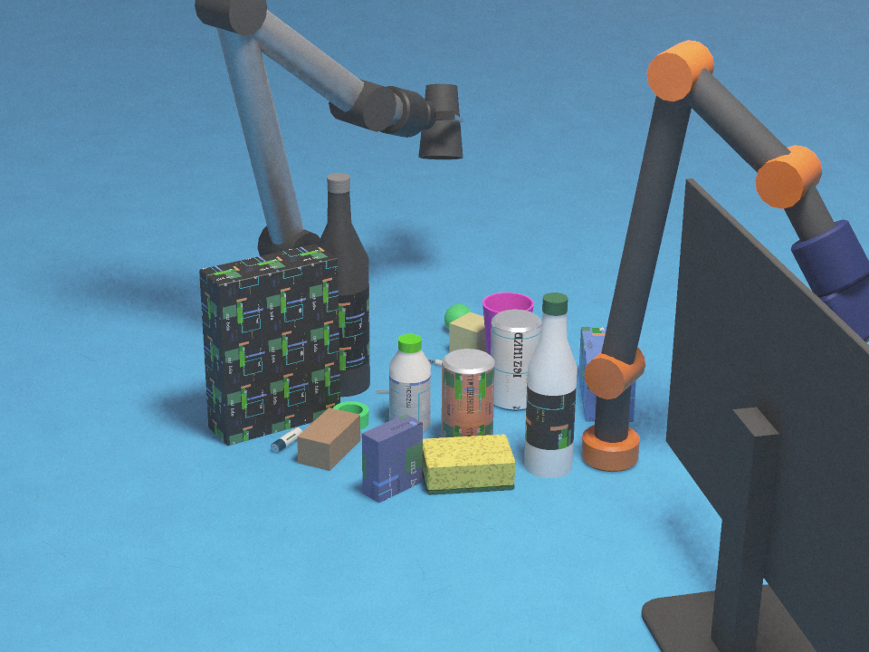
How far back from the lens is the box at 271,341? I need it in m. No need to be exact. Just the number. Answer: 2.1
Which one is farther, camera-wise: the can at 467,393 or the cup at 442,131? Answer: cup
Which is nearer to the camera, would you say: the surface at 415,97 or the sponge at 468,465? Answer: sponge at 468,465
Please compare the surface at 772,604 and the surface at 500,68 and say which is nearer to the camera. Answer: surface at 772,604
